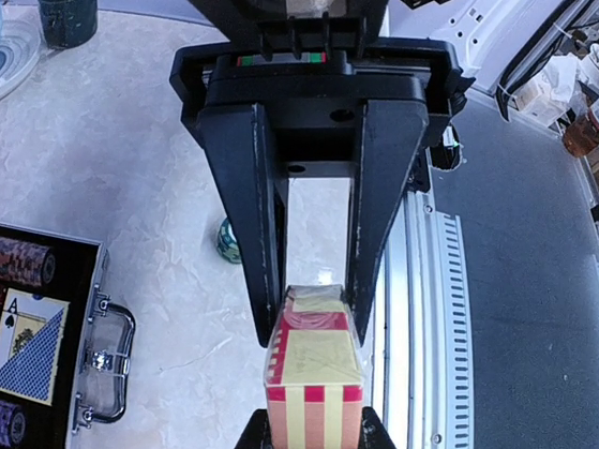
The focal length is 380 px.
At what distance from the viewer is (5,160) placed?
33.8cm

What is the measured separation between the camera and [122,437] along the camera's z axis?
26.1 cm

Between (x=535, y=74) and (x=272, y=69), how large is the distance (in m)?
0.736

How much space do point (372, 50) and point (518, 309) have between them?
44.9 centimetres

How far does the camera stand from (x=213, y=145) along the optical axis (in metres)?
0.111

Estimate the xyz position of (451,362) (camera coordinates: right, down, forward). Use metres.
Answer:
(0.167, 0.151, 0.374)

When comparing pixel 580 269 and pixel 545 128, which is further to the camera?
pixel 545 128

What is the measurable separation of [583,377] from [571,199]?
344 millimetres

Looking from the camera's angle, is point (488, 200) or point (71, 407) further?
point (488, 200)

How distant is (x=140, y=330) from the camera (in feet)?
1.016

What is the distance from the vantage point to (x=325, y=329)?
0.310 ft

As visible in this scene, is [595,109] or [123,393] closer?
[123,393]

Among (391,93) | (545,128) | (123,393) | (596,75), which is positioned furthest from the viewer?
(596,75)

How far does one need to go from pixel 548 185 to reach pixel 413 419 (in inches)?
19.64

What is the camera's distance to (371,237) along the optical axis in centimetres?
10.9

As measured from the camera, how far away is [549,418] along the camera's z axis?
372 mm

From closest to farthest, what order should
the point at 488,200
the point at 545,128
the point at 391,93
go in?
1. the point at 391,93
2. the point at 488,200
3. the point at 545,128

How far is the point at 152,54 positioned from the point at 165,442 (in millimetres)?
474

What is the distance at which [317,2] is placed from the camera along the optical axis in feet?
0.210

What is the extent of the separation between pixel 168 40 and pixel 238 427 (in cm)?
50.6

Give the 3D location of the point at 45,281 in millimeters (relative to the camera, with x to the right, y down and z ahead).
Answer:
(-220, 47, 275)

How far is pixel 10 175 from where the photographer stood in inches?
13.08

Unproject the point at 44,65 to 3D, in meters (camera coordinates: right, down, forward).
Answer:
(-0.353, -0.221, 0.410)
